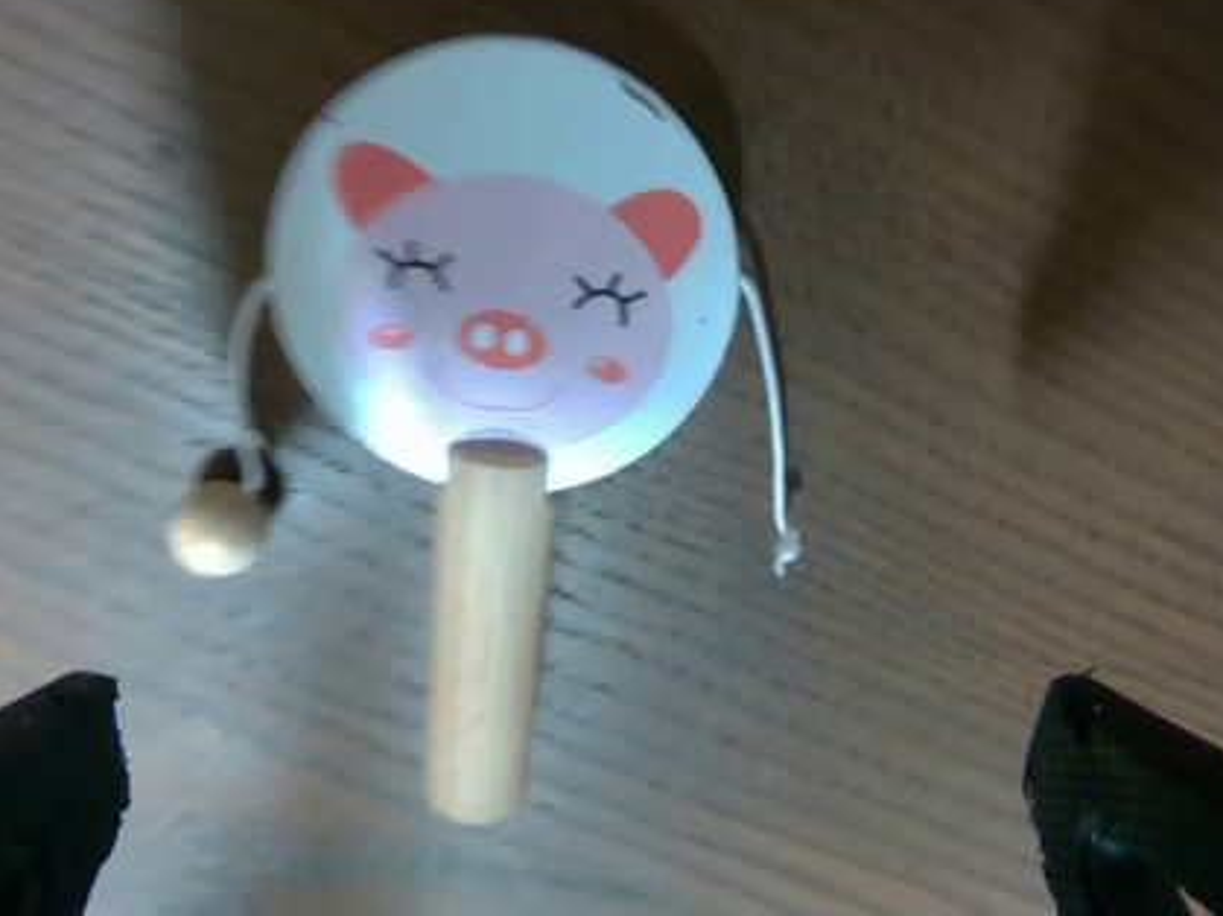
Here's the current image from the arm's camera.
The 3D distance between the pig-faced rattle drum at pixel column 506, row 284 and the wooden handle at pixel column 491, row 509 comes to twenty-seven millimetres.
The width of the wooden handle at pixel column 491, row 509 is thirteen millimetres.
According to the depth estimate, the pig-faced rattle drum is one hundred millimetres from the camera.
